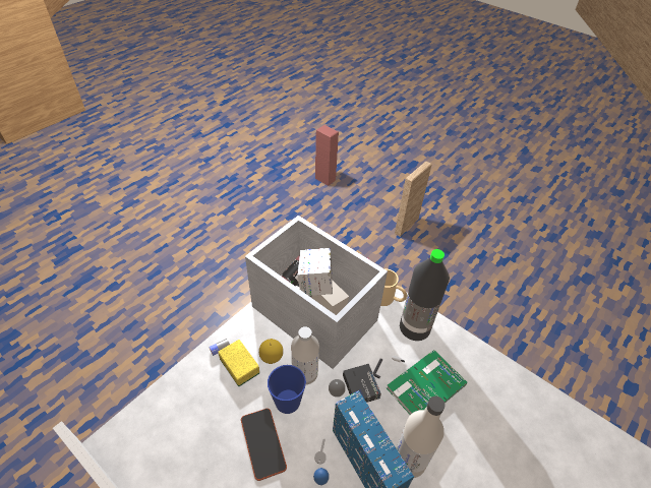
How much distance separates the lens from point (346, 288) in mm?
1330

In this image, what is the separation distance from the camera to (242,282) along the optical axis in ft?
7.61

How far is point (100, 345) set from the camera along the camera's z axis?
6.761 ft

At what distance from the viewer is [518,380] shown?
123.1 cm

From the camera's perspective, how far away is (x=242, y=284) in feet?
7.58

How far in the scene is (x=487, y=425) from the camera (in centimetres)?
114.9

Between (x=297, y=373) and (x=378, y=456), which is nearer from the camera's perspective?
(x=378, y=456)

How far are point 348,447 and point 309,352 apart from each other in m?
0.22

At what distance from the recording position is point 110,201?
2676mm

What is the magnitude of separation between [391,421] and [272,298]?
0.42 metres

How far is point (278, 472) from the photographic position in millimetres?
1053

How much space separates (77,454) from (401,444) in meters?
0.67

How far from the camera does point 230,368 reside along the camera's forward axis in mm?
1186

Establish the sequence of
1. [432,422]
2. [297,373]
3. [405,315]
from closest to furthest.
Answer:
[432,422], [297,373], [405,315]

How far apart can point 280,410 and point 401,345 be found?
371mm

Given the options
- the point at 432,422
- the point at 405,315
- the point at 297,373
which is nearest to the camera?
the point at 432,422

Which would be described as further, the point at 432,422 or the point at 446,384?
the point at 446,384

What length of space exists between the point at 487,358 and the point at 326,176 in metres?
1.72

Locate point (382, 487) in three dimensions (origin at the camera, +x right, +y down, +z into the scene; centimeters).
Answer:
(11.2, 47.4, 92.2)

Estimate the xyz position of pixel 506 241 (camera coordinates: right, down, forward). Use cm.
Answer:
(97.6, -1.4, 256.5)

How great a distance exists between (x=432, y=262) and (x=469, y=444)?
43.7cm

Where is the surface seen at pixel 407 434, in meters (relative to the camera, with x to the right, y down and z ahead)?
(0.163, 0.380, 0.946)
